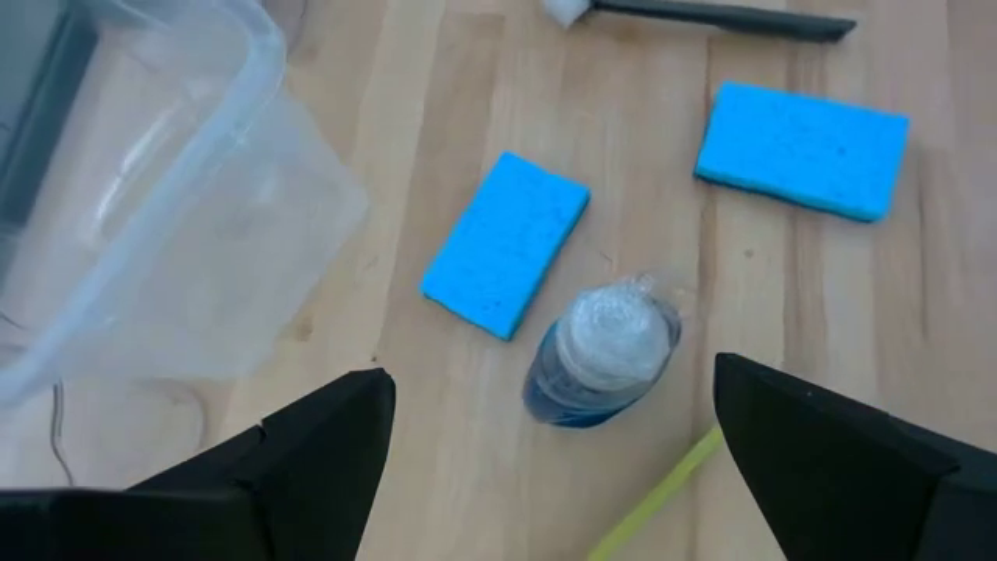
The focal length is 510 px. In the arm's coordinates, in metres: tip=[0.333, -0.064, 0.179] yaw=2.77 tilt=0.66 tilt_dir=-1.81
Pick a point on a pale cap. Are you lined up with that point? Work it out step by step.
Pale cap: at (600, 357)
Going straight down, the gripper lands at: (553, 398)
Error right in the image ≈ 0.014 m
Error up in the image ≈ 0.006 m
Image right, in the arm's axes = (cos(yaw), sin(yaw)) = (cos(2.77), sin(2.77)) = (-0.932, 0.363)
Image up, in the arm's axes = (-sin(yaw), cos(yaw)) = (-0.363, -0.932)
Move = error right · image right + error up · image up = 0.014 · (-0.932, 0.363) + 0.006 · (-0.363, -0.932) = (-0.015, -0.001) m
Target = tip + move = (0.333, -0.064) + (-0.015, -0.001) = (0.318, -0.065) m
Length of the move = √((-0.015)² + (-0.001)²) = 0.015 m
Lined up (within 0.02 m)? 0.015 < 0.02, so yes
